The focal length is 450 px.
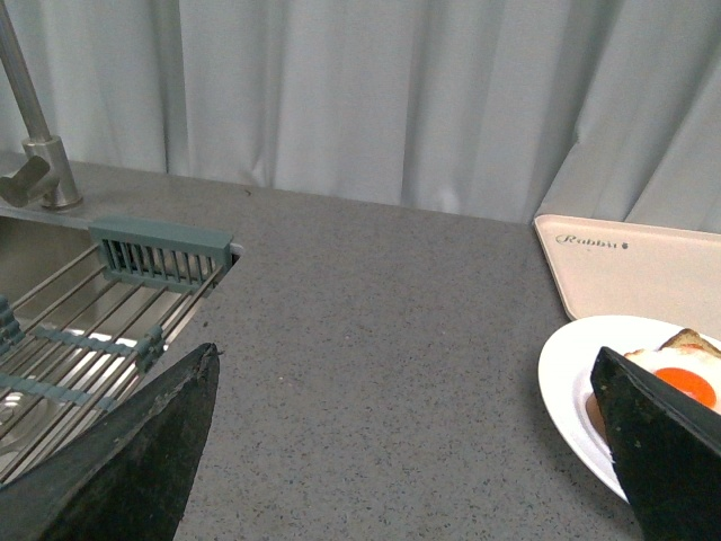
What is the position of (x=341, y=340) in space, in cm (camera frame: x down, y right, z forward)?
(6.2, -1.8, 43.9)

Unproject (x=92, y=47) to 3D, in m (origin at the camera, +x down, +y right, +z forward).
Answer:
(-0.341, -0.398, 0.663)

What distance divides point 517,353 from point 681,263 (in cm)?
34.3

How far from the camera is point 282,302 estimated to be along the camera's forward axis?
0.489m

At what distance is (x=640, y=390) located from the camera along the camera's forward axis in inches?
3.23

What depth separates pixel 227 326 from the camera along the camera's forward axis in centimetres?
45.3

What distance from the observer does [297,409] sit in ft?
1.204

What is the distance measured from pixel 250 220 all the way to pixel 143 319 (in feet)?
0.667

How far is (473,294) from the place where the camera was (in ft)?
1.707

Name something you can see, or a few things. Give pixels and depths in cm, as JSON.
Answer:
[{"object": "grey-green rack", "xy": [158, 254], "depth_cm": 58.6}, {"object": "plate", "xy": [569, 383], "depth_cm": 38.1}, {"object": "tap", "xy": [39, 169], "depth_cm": 59.7}]

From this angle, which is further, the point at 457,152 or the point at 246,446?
the point at 457,152

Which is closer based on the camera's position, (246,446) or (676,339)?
(246,446)

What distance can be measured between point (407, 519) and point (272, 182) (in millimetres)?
566

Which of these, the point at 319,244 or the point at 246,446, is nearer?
the point at 246,446

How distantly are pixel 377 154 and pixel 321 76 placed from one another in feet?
0.439

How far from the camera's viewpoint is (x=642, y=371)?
0.087m

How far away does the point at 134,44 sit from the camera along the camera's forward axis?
0.647 metres

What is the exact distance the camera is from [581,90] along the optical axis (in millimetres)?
575
